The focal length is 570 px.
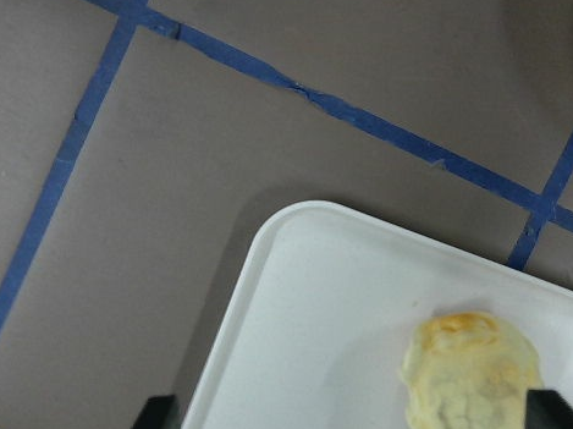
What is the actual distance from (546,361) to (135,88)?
0.26 meters

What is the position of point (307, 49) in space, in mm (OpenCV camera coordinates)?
(11, -84, 286)

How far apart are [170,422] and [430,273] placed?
19.1 centimetres

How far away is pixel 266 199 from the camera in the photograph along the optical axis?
29.5cm

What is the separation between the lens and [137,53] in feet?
0.94

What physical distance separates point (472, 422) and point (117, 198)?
205 millimetres

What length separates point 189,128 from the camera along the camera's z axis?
0.29 meters

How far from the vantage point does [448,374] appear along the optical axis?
0.876 feet

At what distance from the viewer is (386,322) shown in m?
0.30

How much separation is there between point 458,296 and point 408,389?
57 millimetres

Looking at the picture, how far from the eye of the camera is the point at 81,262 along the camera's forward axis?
0.981 ft

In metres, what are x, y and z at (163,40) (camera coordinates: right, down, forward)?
(-0.062, -0.087, 0.285)

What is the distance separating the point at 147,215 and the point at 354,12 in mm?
148

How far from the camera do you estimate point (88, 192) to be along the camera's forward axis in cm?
29.5

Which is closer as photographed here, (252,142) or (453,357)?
(453,357)

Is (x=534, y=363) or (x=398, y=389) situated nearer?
(x=534, y=363)

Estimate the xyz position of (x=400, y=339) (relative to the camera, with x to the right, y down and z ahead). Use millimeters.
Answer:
(61, 66, 303)

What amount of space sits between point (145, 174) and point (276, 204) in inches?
2.70

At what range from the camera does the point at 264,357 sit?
30.4 cm

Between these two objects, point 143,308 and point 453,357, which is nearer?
point 453,357

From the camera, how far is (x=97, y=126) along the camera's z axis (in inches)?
11.44
